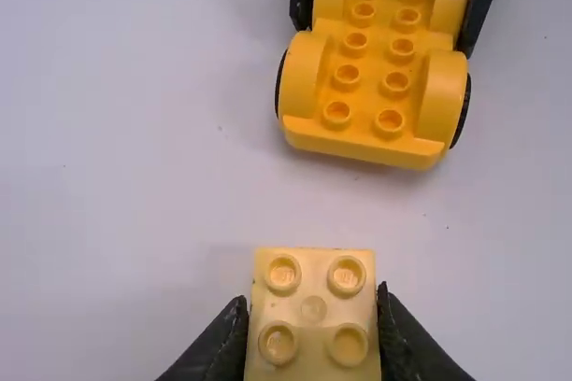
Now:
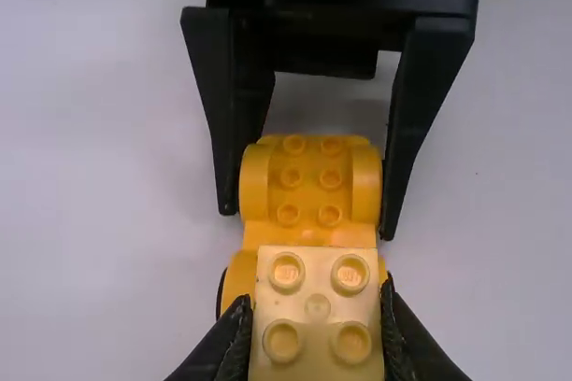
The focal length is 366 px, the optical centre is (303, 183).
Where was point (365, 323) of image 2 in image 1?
moved
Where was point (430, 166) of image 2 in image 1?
[504, 32]
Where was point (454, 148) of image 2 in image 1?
[531, 21]
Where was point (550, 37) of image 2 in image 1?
out of view
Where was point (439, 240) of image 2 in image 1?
[509, 92]
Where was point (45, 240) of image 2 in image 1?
[103, 37]
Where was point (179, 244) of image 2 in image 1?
[240, 58]
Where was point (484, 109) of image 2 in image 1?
out of view
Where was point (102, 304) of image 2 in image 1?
[154, 95]
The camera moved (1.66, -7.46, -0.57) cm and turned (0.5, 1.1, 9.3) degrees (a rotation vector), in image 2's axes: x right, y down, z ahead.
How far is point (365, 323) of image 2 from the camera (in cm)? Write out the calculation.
Same point in image 1: it moved, so can't triangulate
Depth: about 8.8 cm
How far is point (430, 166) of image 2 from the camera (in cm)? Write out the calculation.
Same point in image 1: (504, 32)
Lens distortion: small
Without the rotation = (504, 32) rotated by (-0.5, -1.1, -9.3) degrees = (468, 8)
Shift in y = 8 - 166 = -158 px
Pixels from centre = 8 - 183 = -175 px
Depth = (focal length * move down - pixels from centre * move ahead) / shift = (366 * (-7.46) - (-175) * (-0.57)) / (-158) = (-2730.36 - 99.75) / (-158) = -2830.11 / (-158) = 17.9 cm
